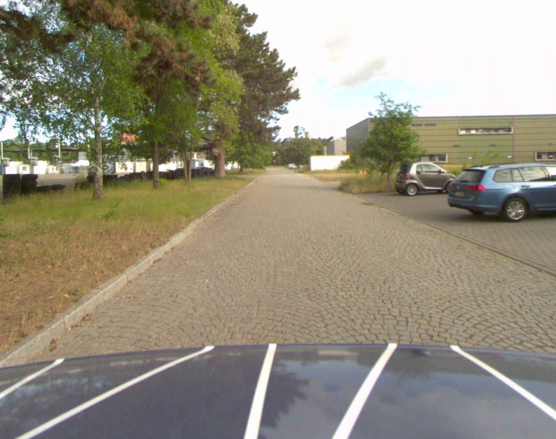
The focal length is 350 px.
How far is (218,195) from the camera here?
16194mm

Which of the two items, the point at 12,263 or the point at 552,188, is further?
the point at 552,188

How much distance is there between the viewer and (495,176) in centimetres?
919

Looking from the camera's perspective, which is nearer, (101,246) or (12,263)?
(12,263)

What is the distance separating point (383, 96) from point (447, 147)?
5823 centimetres

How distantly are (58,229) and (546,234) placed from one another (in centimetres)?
1096

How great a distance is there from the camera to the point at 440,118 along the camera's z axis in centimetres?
6942

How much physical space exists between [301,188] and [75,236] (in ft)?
56.5

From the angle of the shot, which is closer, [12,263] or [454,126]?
[12,263]

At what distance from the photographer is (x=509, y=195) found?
29.7 feet

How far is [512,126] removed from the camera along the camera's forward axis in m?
69.7

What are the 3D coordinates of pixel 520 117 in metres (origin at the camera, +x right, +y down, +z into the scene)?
(48.69, -20.50, 69.20)

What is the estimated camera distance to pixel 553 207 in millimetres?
9081

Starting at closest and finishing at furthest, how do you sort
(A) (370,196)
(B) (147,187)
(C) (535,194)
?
1. (C) (535,194)
2. (A) (370,196)
3. (B) (147,187)

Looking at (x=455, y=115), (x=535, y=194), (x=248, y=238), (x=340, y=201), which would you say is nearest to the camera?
(x=248, y=238)

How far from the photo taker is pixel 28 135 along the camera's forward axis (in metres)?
12.3

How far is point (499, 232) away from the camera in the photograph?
870 centimetres

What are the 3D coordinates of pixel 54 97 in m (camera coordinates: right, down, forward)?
(-7.65, -4.16, 11.58)

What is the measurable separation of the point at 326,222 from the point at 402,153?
437 inches

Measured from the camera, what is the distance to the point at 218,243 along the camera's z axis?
801 centimetres

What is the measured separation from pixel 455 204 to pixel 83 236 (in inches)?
365

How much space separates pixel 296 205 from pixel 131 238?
26.4 feet

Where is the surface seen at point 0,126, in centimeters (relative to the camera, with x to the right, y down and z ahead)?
(-844, -284, 1043)
